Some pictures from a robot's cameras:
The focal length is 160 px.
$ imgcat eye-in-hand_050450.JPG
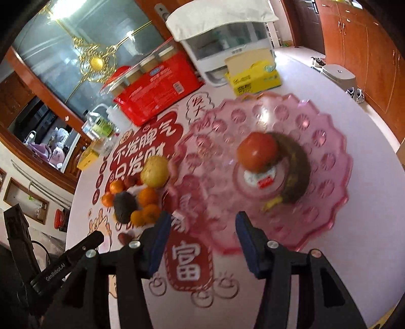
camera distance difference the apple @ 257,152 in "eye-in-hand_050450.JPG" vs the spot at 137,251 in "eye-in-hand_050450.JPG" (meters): 0.14
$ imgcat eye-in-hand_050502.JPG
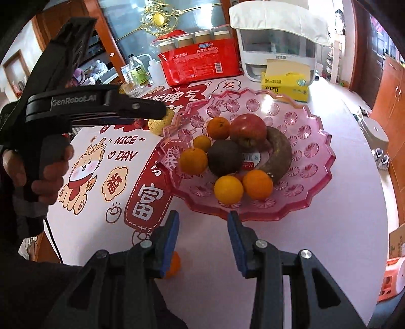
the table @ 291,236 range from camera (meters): 0.18
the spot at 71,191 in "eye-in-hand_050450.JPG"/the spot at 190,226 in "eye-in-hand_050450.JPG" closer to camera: spot at 190,226 in "eye-in-hand_050450.JPG"
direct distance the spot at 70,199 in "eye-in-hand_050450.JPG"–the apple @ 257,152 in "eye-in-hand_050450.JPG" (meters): 1.81
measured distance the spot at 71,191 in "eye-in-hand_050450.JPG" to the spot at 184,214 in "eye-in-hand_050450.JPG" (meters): 1.50
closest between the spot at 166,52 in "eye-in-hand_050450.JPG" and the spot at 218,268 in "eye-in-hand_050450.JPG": spot at 218,268 in "eye-in-hand_050450.JPG"
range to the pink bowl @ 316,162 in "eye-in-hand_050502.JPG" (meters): 0.17
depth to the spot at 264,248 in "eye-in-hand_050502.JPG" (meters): 0.07
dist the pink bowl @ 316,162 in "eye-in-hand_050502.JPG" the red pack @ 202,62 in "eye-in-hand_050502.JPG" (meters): 0.50
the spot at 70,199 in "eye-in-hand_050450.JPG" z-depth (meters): 1.20
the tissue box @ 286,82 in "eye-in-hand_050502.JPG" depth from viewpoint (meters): 0.31
